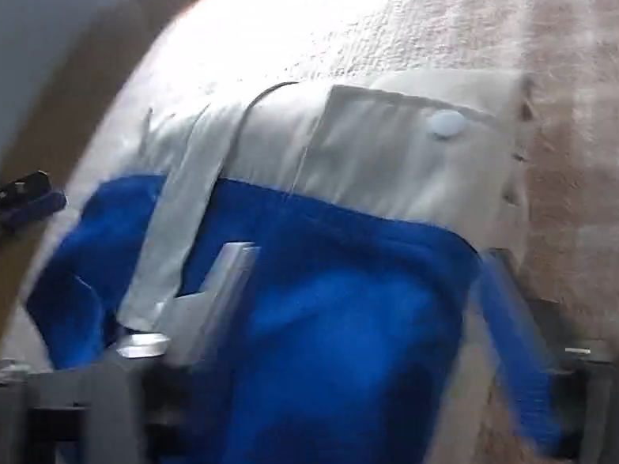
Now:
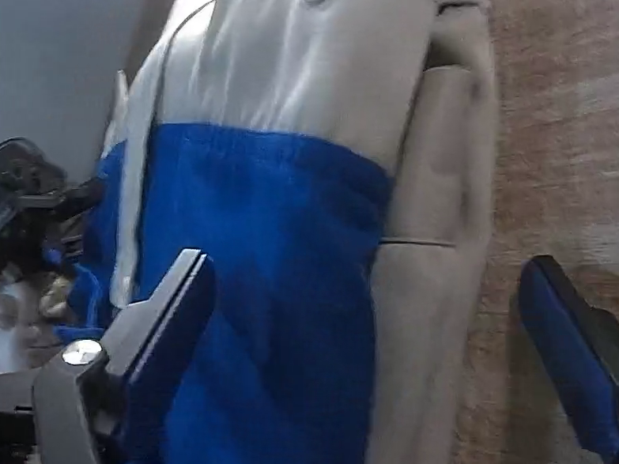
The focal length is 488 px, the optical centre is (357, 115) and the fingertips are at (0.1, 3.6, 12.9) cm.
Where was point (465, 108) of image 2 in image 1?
[511, 231]
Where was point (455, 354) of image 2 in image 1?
[485, 392]
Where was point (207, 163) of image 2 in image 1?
[318, 232]
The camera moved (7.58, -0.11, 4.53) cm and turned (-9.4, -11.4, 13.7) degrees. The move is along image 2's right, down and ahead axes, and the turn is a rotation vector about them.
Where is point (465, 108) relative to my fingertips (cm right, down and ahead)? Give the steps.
In image 1: (511, 231)
Lens distortion: too large to triangulate
Estimated depth ≈ 12.5 cm
Right of the camera = (x − centre x) × depth ÷ focal length = (465 − 357) × 12.5 ÷ 488 = 2.8 cm
Down from the camera = (y − centre y) × depth ÷ focal length = (108 − 115) × 12.5 ÷ 488 = -0.2 cm
Offset = (right, down, depth) − fingertips = (2.8, -0.2, 12.5) − (0.1, 3.6, 12.9) = (2.7, -3.8, -0.4) cm
Would the fingertips close on that exact spot? no
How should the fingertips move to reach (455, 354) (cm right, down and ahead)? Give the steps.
In image 1: (485, 392)
Lens distortion: too large to triangulate
Estimated depth ≈ 11.7 cm
Right of the camera ≈ 2.6 cm
Down from the camera ≈ 6.4 cm
Offset = (right, down, depth) − fingertips = (2.6, 6.4, 11.7) − (0.1, 3.6, 12.9) = (2.5, 2.8, -1.2) cm
Would the fingertips close on that exact spot? no
